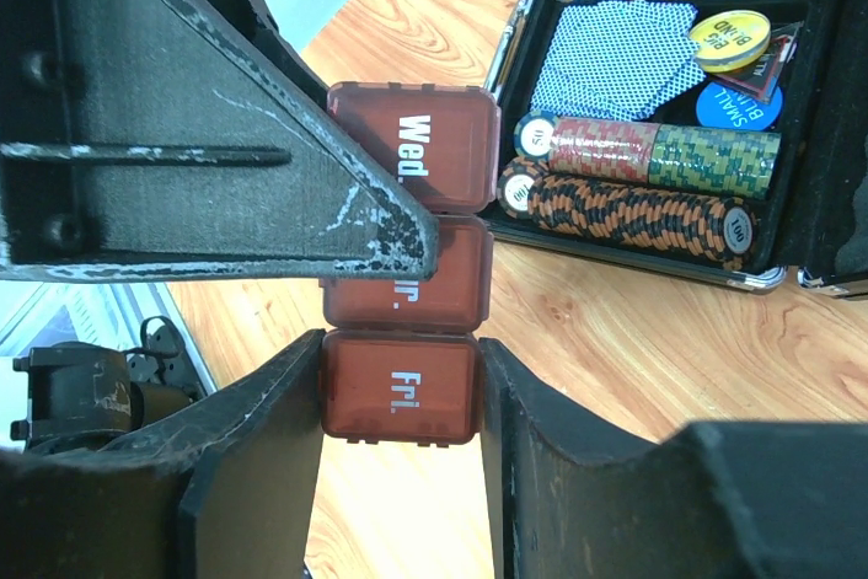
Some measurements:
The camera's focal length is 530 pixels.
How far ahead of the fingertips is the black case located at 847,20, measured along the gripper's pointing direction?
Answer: About 0.238 m
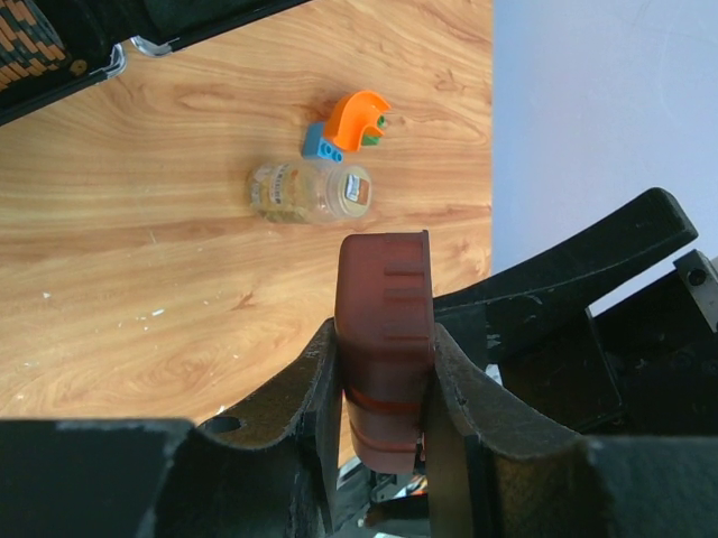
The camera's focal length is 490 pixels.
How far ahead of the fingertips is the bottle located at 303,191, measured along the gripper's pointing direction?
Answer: About 0.190 m
